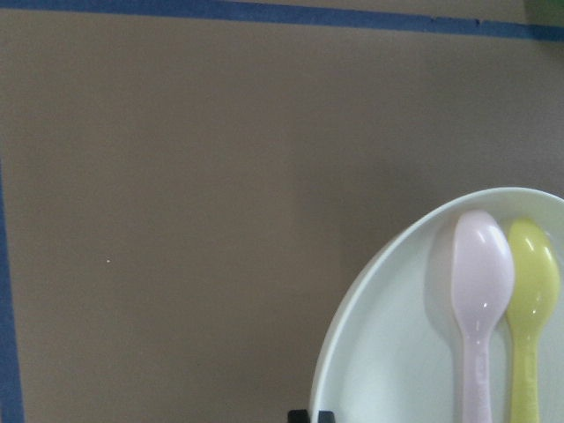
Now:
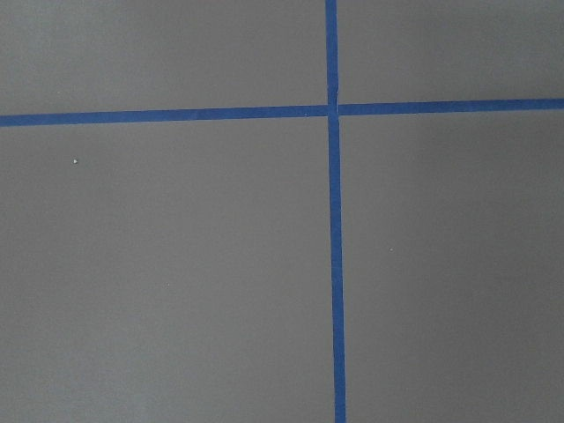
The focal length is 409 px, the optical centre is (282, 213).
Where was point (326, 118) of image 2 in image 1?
out of view
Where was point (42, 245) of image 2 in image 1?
out of view
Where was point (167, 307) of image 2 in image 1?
out of view
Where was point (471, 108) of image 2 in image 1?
[243, 16]
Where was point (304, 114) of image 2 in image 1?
out of view
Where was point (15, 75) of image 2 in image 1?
out of view
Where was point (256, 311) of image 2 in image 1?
out of view
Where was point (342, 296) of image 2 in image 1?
[17, 347]
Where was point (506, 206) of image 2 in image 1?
[301, 179]
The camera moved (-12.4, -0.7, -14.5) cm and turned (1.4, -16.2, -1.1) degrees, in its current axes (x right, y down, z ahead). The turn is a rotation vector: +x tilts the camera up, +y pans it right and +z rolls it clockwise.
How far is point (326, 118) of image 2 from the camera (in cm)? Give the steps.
Match in image 1: out of view, so can't triangulate
Depth by eye ≈ 36.5 cm
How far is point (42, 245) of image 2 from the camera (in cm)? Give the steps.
Match in image 1: out of view, so can't triangulate
Depth by eye ≈ 37.5 cm
